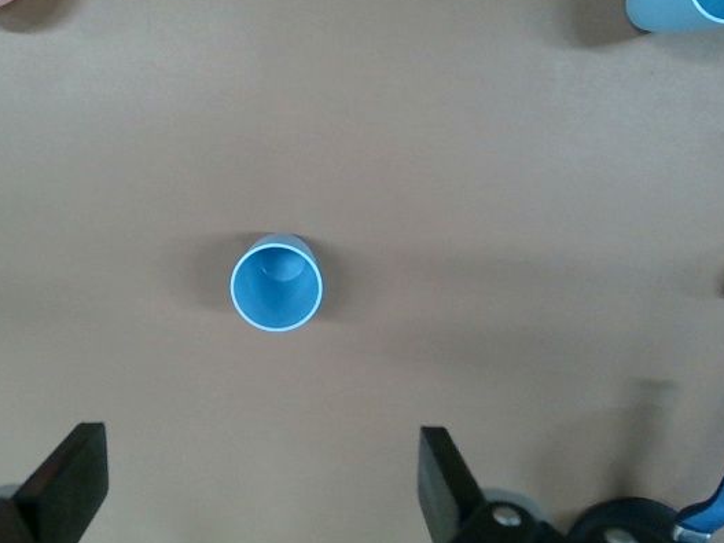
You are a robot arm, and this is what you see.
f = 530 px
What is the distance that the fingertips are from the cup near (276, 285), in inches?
about 15.0 inches
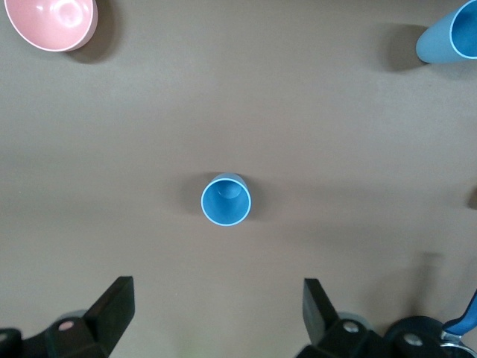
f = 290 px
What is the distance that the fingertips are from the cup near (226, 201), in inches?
about 14.9 inches
